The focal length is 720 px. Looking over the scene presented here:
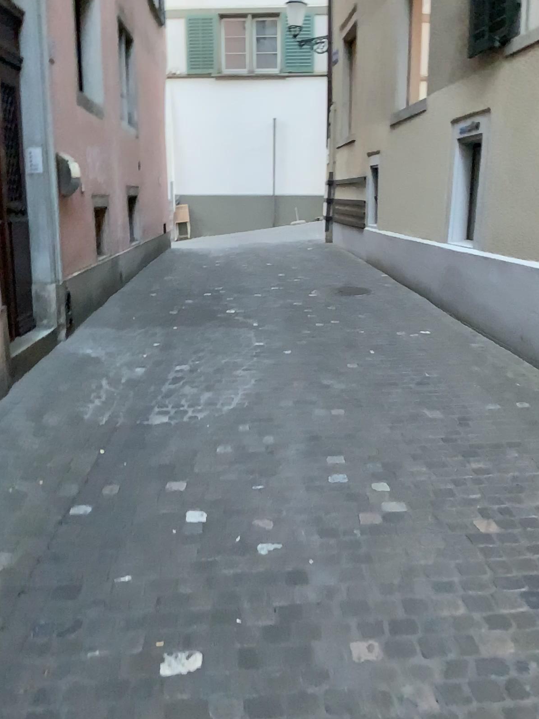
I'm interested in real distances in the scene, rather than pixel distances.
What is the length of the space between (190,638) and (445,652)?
2.58 ft

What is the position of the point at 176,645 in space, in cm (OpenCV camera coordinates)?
(-29, 88, 225)

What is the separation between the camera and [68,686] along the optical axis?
2.08 meters

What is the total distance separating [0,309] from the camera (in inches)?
170

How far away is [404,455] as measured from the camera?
11.9 feet

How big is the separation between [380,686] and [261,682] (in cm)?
34

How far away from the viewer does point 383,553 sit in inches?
108

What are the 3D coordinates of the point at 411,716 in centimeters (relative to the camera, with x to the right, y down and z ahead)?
(38, 96, 194)

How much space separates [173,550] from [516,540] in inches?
52.6

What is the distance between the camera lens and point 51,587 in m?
2.57

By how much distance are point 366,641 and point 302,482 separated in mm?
1186

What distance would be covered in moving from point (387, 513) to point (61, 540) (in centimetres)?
133

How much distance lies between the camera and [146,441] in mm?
3905

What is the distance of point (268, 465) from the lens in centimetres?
358

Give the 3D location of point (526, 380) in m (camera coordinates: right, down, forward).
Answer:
(1.76, 0.15, 4.91)

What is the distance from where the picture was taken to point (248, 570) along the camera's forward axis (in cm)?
265

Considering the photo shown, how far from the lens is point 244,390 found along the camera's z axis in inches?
186

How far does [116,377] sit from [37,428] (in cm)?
103
